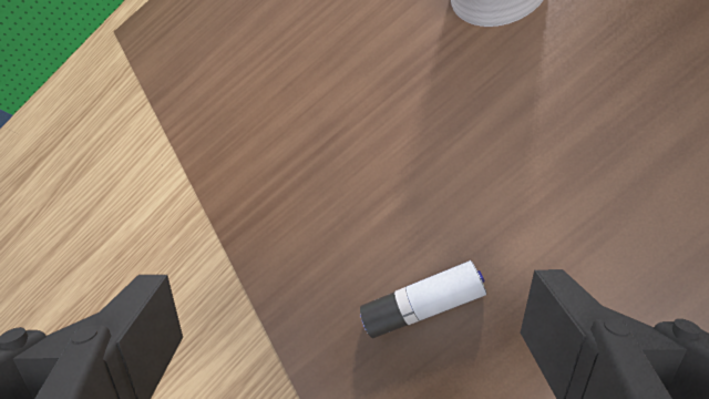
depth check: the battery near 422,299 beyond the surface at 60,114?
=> no
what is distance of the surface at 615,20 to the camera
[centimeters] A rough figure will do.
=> 18 centimeters
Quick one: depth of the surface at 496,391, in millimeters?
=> 145 millimeters
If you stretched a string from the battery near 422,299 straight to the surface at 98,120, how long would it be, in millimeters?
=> 275 millimeters
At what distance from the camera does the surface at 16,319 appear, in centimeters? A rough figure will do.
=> 25 centimeters
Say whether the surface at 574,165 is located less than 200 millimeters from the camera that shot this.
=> yes
